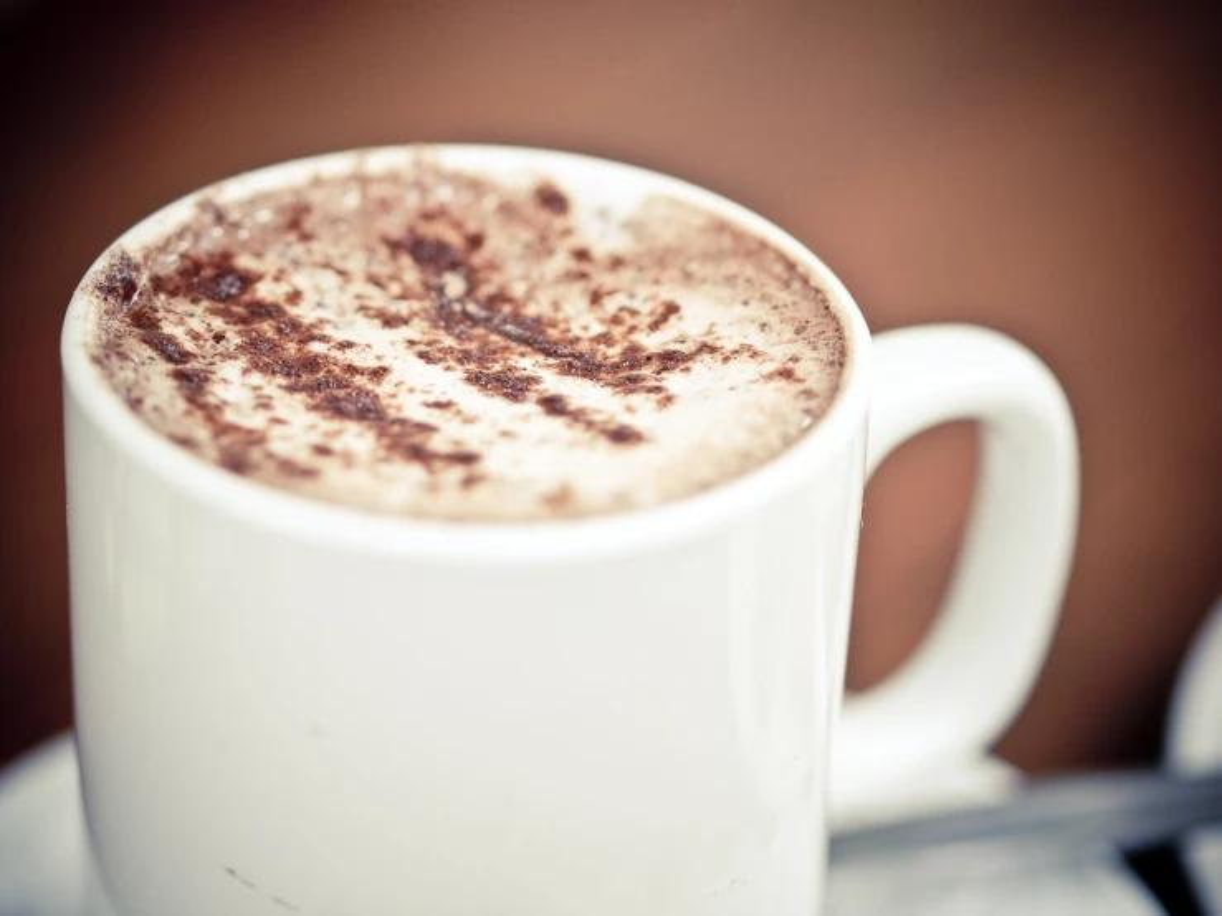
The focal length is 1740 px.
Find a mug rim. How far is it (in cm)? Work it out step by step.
Pixel: (470, 534)
Endpoints: (66, 389), (867, 409)
Apparent span = sqrt((867 - 66)^2 + (409 - 389)^2) = 801 px
Actual span: about 7.4 cm
Depth = focal length * actual span / apparent span = 1740 * 7.4 / 801 = 16.1 cm
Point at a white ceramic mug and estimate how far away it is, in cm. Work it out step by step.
Pixel: (534, 652)
Endpoints: (80, 718), (1064, 569)
Apparent span = sqrt((1064 - 80)^2 + (718 - 569)^2) = 995 px
Actual span: about 9.6 cm
Depth = focal length * actual span / apparent span = 1740 * 9.6 / 995 = 16.8 cm
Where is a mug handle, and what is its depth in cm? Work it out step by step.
Pixel: (989, 562)
Endpoints: (910, 791), (1004, 339)
Apparent span = sqrt((1004 - 910)^2 + (791 - 339)^2) = 462 px
Actual span: about 6.0 cm
Depth = focal length * actual span / apparent span = 1740 * 6.0 / 462 = 22.6 cm
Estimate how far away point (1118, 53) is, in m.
0.305
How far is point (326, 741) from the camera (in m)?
0.162
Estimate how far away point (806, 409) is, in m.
0.179
